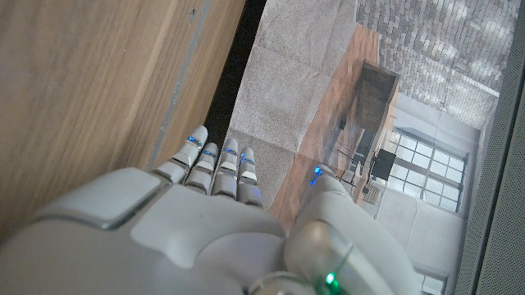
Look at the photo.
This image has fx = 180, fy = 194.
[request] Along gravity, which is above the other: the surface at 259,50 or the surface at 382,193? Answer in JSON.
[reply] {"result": "surface at 382,193"}
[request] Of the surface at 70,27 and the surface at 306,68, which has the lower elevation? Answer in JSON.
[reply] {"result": "surface at 70,27"}
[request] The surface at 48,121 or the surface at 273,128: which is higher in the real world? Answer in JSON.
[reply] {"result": "surface at 273,128"}
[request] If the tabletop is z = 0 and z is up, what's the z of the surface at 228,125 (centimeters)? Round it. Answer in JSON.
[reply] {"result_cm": 6}
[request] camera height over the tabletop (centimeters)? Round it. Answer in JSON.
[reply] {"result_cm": 11}
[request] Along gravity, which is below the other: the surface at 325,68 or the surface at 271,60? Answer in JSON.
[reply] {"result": "surface at 271,60"}
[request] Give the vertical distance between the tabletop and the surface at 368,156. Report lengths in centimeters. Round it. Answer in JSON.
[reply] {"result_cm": 46}
